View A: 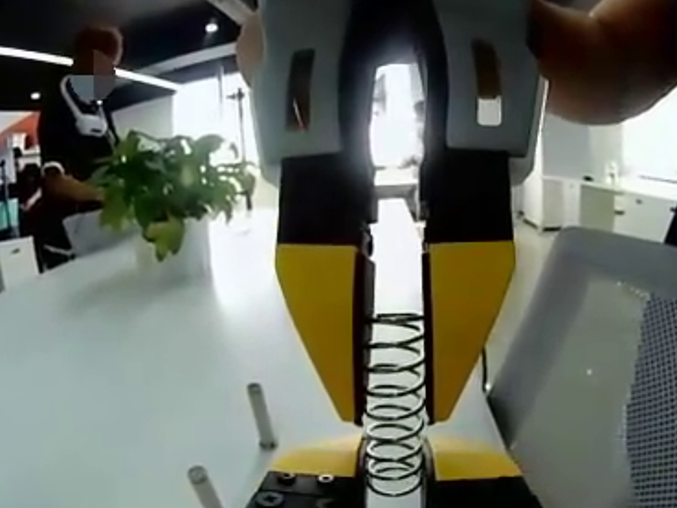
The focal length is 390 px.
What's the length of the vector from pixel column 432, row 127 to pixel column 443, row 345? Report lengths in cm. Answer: 5.4
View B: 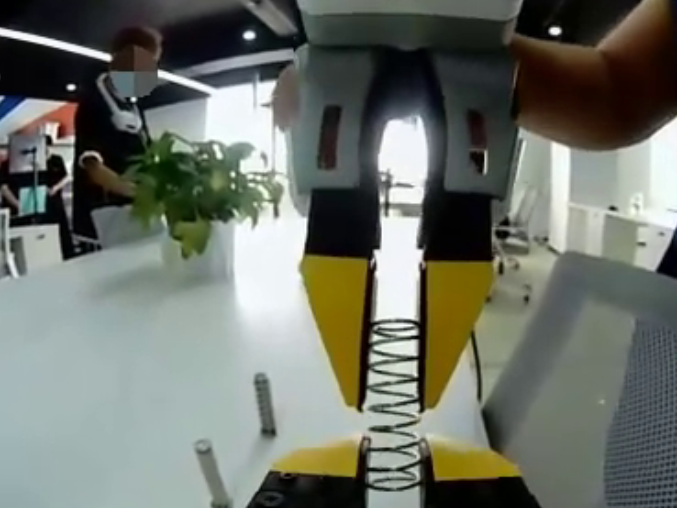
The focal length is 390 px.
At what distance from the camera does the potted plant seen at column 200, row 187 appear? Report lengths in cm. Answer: 76.7
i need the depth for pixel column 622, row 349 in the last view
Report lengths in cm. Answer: 20.9
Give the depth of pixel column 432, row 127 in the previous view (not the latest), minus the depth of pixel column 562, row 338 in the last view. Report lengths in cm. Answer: -18.2
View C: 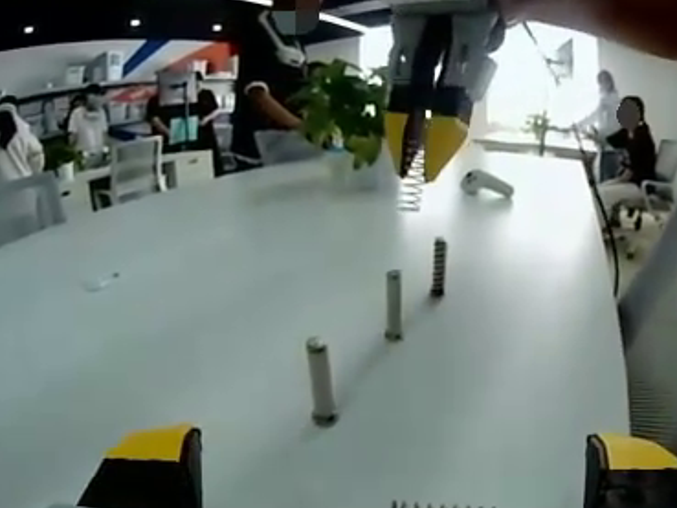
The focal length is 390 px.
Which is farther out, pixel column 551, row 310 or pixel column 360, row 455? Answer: pixel column 551, row 310
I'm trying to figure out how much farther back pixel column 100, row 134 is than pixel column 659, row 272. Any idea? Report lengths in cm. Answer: 308.1
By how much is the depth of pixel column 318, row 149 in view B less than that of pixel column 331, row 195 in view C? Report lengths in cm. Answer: 80.6
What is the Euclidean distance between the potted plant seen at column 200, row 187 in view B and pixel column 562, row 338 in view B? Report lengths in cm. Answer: 71.1
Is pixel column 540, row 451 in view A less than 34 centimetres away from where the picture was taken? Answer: yes
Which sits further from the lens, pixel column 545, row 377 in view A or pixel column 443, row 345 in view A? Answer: pixel column 545, row 377 in view A
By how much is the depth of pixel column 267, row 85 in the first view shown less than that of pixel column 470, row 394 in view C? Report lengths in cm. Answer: 14.3
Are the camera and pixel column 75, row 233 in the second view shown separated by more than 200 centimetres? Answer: no
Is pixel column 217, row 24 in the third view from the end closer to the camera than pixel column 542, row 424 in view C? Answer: no
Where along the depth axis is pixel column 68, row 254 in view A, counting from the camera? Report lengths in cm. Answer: 122.0
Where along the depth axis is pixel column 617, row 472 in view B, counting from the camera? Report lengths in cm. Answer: 16.6
